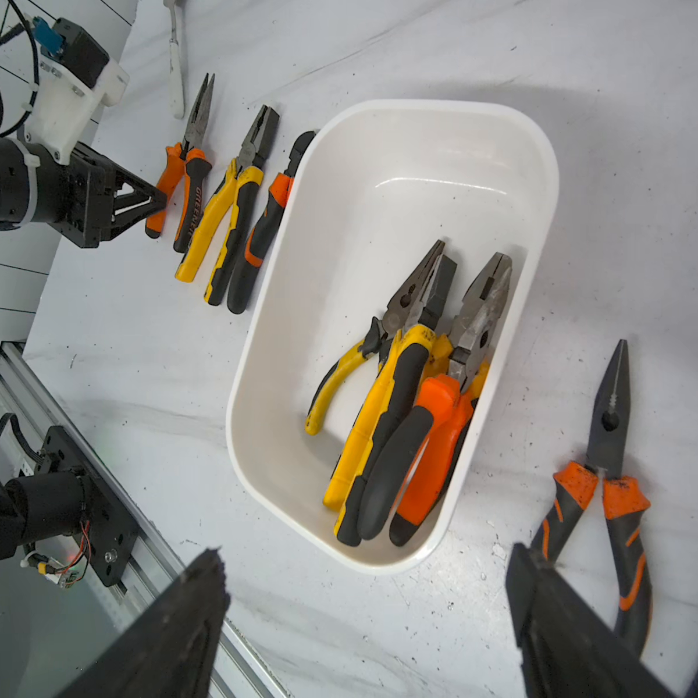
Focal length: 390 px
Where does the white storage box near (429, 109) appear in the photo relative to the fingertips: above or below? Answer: Above.
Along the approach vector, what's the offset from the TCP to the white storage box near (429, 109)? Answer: 7.6 inches.
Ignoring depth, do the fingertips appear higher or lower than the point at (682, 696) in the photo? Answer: Higher.
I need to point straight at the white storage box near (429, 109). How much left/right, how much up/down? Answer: 1.3 inches right, 4.0 inches up.
